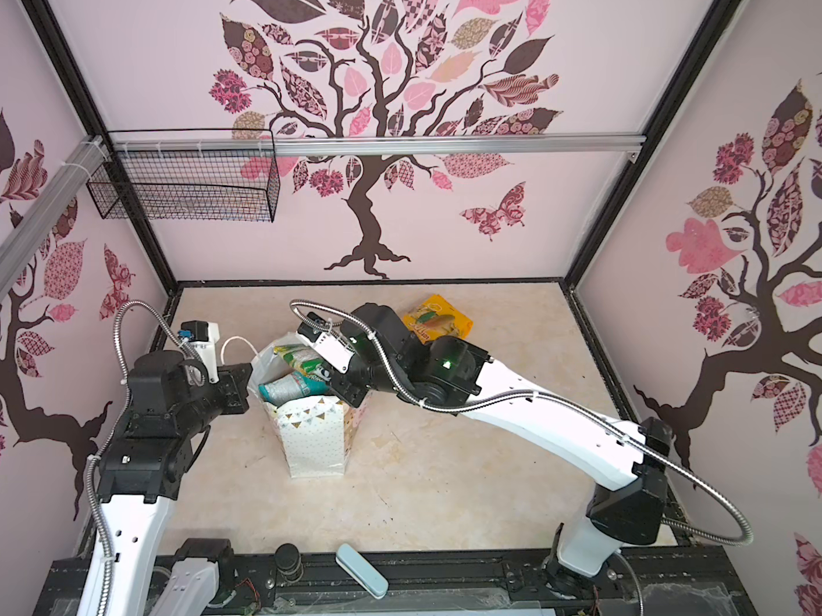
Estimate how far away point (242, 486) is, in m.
0.87
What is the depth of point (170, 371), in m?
0.50
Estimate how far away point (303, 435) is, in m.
0.74
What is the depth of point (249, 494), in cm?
85.7
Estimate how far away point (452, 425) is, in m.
0.95
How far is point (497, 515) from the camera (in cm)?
83.2
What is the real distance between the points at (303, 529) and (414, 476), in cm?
24.6
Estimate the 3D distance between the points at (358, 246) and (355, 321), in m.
0.75
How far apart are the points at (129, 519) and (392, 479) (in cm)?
55.6
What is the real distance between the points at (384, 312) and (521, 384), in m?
0.17
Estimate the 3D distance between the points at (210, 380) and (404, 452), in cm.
47.9
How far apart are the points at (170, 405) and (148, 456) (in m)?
0.07
